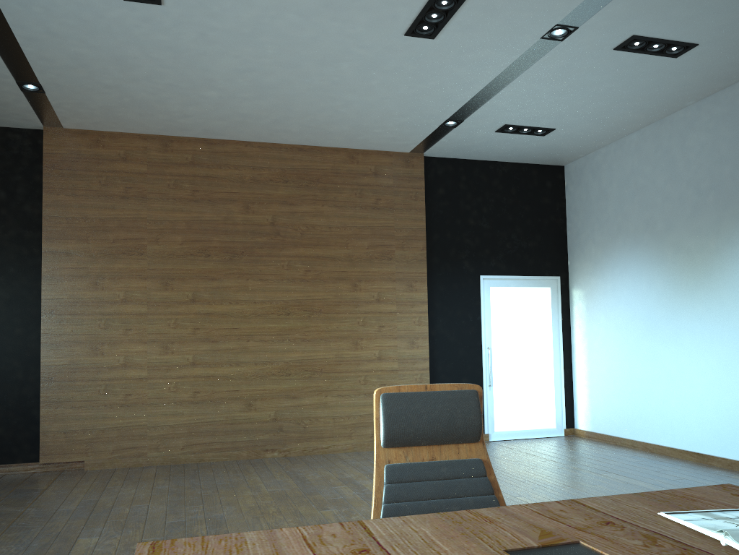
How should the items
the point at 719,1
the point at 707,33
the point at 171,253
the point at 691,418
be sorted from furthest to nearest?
the point at 171,253
the point at 691,418
the point at 707,33
the point at 719,1

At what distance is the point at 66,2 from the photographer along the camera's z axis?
14.8 ft

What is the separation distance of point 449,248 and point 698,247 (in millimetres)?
2933

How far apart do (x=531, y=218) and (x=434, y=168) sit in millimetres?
1525

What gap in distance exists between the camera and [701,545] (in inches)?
56.6

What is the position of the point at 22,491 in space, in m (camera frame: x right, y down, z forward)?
(-3.19, 1.69, 5.87)

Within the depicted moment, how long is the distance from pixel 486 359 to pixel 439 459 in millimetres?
6307

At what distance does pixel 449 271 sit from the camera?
8306 millimetres

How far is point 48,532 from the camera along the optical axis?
4.49m

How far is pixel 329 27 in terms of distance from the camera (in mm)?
4930

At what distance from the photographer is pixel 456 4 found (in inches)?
182

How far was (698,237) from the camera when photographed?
6.59 metres

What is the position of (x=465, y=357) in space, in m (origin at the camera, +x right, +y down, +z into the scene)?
(1.24, 0.65, 8.29)

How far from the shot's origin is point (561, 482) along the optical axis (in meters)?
5.78

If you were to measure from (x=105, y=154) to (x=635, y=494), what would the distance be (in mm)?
6784

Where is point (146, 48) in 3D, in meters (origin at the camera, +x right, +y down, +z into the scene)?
(-1.81, -2.10, 5.20)

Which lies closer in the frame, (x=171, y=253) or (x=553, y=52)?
(x=553, y=52)

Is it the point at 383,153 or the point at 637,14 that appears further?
the point at 383,153

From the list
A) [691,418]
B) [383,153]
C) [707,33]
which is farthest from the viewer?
[383,153]

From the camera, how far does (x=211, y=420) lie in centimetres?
725

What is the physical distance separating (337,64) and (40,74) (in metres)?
2.63

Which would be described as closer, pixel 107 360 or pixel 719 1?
pixel 719 1

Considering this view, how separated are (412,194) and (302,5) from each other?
3.74 m
